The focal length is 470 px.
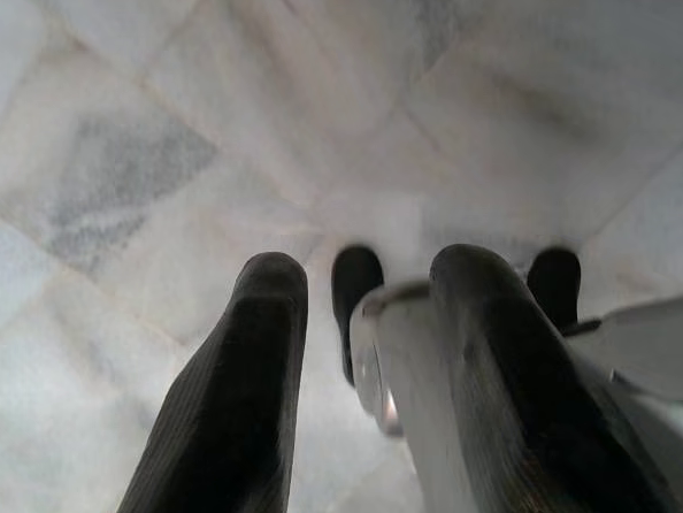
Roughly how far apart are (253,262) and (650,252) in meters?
0.705

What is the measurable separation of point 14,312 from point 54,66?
329 millimetres

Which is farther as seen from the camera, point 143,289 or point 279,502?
point 143,289

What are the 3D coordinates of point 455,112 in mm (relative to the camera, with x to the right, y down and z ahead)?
(151, -191, 617)

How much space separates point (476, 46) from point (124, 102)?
0.465 m

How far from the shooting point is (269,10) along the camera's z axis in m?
0.597

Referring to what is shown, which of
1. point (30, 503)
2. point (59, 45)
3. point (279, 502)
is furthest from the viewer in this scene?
point (30, 503)

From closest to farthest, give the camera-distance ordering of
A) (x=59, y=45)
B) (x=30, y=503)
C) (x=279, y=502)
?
(x=279, y=502), (x=59, y=45), (x=30, y=503)

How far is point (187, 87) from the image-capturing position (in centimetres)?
60.2

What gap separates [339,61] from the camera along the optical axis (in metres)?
0.606

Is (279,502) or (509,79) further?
(509,79)

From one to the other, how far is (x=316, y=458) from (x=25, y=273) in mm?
466

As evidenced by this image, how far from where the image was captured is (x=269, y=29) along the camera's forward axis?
60.0cm

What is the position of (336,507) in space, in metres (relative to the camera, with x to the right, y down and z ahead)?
(-0.007, 0.354, 0.659)

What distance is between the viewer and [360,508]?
660mm

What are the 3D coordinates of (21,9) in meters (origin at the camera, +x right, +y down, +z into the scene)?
(-0.407, -0.314, 0.587)

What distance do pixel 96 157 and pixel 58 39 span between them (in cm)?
15.4

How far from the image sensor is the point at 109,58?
0.596 meters

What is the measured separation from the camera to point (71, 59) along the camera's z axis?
0.594m

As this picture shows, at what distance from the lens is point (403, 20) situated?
60.3 centimetres

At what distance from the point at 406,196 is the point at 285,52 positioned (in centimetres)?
24.5

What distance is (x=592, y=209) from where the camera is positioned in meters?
0.636

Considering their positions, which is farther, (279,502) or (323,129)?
(323,129)
